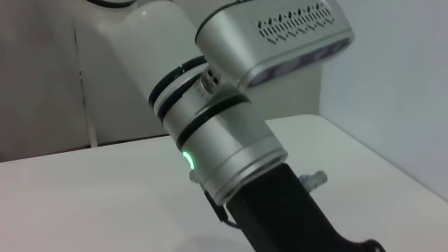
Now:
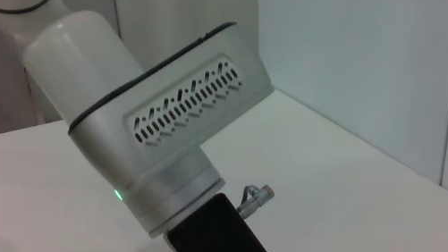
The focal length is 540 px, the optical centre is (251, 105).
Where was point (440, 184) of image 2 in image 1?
out of view
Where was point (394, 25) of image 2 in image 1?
out of view
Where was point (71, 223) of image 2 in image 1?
out of view
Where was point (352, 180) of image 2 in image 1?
[418, 233]
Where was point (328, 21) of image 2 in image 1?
[399, 63]
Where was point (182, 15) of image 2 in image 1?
hidden
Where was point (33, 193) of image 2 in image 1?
[92, 216]
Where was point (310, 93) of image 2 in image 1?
[373, 134]
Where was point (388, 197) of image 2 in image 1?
out of view
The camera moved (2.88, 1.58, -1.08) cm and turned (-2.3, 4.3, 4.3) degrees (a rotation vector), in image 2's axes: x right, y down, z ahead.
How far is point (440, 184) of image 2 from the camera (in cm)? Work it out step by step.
Same point in image 1: out of view, so can't triangulate
Depth by eye ≈ 58.8 cm
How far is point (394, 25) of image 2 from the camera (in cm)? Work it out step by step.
Same point in image 1: out of view, so can't triangulate
Depth by eye ≈ 59.3 cm
